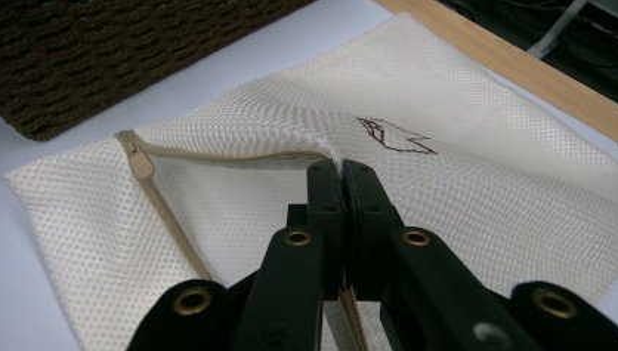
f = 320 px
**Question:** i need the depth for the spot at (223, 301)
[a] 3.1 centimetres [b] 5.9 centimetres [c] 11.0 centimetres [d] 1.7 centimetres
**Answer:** [b] 5.9 centimetres

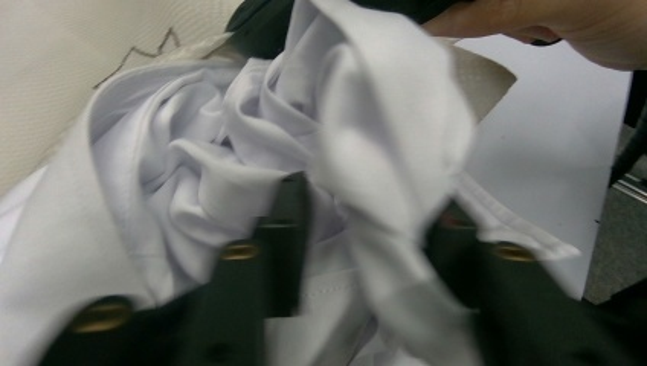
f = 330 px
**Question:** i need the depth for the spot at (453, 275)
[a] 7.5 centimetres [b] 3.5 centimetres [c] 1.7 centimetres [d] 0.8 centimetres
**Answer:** [a] 7.5 centimetres

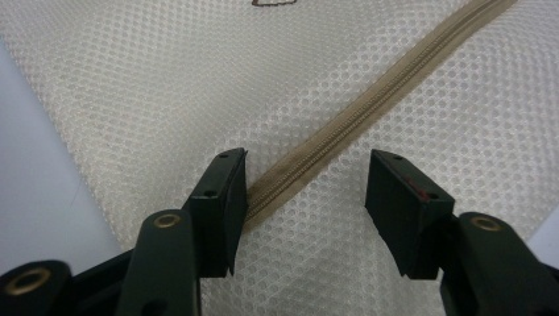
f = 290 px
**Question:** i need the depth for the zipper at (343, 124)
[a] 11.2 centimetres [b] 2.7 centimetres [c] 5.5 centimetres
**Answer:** [a] 11.2 centimetres

